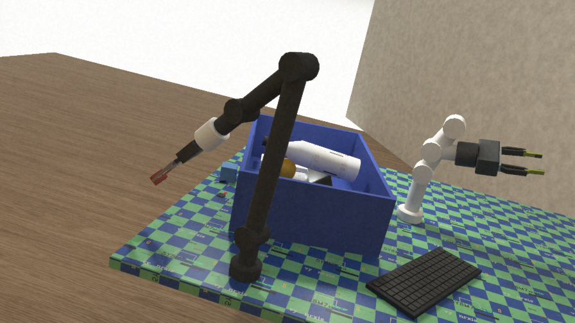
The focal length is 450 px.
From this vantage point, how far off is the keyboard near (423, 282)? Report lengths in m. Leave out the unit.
1.09
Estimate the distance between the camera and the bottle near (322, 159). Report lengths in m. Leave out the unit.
1.35
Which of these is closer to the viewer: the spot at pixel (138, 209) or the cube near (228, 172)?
cube near (228, 172)
